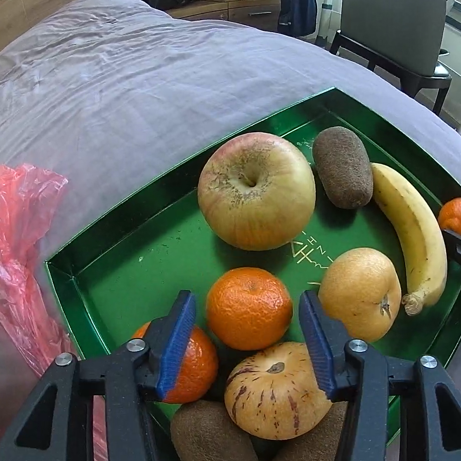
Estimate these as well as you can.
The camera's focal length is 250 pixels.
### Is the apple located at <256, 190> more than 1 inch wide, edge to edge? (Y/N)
Y.

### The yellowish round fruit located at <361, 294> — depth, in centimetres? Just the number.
11.2

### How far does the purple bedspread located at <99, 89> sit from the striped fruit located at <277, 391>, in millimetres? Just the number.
395

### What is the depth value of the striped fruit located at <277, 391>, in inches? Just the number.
3.5

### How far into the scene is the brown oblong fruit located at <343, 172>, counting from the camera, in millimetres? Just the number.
163

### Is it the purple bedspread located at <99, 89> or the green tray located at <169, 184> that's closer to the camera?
green tray

